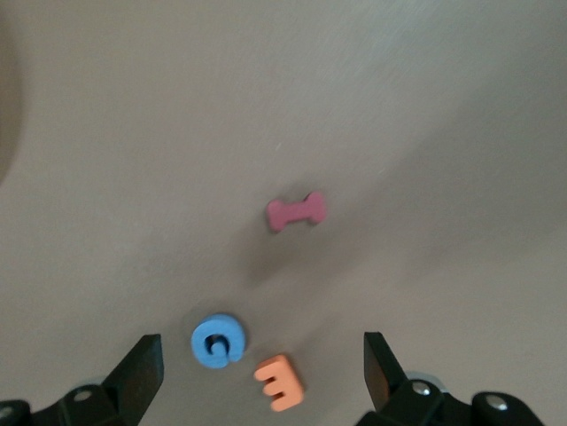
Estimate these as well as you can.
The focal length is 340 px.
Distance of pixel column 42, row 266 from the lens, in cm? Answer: approximately 21.5 cm
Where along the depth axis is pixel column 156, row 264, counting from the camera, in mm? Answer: approximately 212 mm
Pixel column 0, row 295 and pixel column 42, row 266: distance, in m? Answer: approximately 0.035 m
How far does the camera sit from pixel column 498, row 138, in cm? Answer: approximately 19.4 cm
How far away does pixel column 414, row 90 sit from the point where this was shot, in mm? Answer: approximately 192 mm
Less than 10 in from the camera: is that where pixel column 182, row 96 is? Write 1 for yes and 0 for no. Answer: 1
